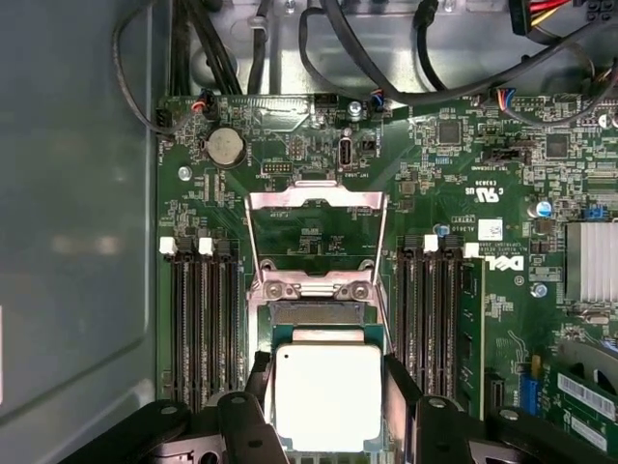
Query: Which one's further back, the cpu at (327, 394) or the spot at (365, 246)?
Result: The spot at (365, 246).
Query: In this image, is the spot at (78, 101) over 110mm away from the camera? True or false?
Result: True.
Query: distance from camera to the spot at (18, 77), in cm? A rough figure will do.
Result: 12cm.
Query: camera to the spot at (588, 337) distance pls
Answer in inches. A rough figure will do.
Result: 8in.
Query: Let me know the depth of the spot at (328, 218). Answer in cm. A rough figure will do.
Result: 21cm.
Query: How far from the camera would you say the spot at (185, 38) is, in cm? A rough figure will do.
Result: 23cm.
